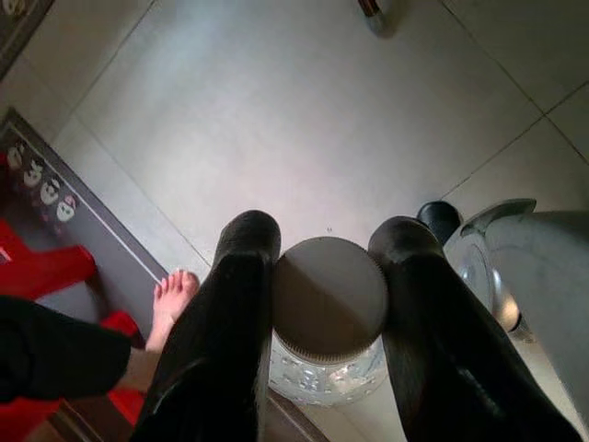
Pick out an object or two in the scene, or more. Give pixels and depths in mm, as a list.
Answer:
- grey ribbed lid (329,299): 80 mm
- tiled floor (304,121): 636 mm

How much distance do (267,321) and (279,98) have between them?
2.005 feet

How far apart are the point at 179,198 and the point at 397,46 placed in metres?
0.472

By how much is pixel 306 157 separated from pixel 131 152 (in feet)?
1.172

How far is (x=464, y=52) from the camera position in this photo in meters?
0.558

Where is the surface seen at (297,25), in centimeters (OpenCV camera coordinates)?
(-0.1, -31.0, 60.9)

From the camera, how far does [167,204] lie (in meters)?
0.734

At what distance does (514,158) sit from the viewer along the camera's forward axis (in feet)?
1.868

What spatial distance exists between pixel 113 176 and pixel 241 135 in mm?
293

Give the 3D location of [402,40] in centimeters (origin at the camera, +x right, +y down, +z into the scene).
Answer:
(16.1, -27.0, 57.4)

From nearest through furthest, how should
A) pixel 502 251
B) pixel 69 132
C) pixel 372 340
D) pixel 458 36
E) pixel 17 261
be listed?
pixel 372 340 → pixel 502 251 → pixel 458 36 → pixel 17 261 → pixel 69 132

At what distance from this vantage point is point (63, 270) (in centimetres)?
71.0

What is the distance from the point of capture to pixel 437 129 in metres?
0.586

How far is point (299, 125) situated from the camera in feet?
2.099

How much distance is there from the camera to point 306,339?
3.06 inches

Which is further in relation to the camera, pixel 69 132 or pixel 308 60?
pixel 69 132

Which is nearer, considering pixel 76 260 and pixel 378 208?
pixel 378 208

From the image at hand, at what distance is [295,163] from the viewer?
654mm
